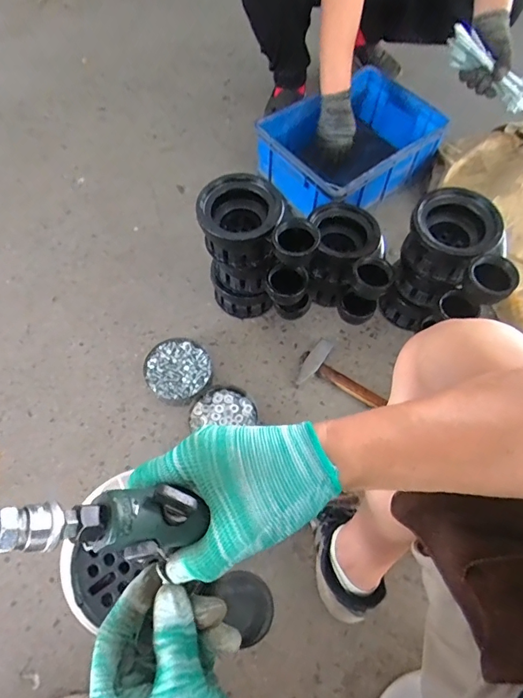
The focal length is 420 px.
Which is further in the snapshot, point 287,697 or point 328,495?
point 287,697

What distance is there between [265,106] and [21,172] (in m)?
0.663

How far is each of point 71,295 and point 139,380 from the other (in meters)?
0.258

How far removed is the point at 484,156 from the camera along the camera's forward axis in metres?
1.037

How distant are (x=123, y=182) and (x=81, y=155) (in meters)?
0.142

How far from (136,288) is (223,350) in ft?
0.823

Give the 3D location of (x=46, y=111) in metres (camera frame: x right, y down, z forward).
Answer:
(-0.594, -0.658, 1.175)

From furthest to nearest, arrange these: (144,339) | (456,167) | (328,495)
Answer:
1. (456,167)
2. (144,339)
3. (328,495)

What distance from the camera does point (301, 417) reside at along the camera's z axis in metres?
0.819

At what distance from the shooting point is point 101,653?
0.255 metres

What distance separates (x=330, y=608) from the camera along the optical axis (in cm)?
66.6

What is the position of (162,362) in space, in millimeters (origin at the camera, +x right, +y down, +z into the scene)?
(-196, 27, 840)

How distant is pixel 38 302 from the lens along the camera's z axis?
0.912 metres

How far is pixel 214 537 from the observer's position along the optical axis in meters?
0.263

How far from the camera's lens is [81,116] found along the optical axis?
1.164m

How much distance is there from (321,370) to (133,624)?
635mm

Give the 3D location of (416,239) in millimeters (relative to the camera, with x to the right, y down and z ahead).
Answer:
(263, -186, 719)

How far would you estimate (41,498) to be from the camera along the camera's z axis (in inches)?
28.77

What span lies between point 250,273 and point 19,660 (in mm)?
714

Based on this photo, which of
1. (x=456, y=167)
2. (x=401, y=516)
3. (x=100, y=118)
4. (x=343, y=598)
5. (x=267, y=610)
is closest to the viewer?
(x=401, y=516)

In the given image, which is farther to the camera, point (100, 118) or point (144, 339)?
point (100, 118)

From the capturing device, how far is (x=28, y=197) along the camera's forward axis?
1.046 meters

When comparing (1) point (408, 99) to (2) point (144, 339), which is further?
(1) point (408, 99)
